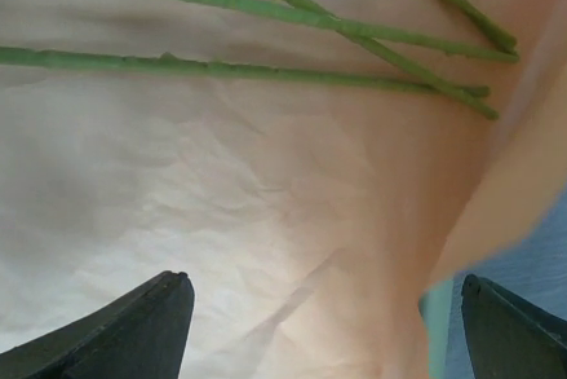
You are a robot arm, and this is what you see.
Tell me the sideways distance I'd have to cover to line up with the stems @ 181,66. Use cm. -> left by 4.8 centimeters
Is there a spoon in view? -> No, there is no spoon in view.
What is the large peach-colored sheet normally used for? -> Wrapping things
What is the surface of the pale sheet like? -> It is creased and wrinkled.
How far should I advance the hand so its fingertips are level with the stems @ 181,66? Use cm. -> 6.6 centimeters
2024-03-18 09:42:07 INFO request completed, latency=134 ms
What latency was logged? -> The logged latency was 134 ms.
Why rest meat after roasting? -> Resting lets the juices settle so the meat stays moist when cut.
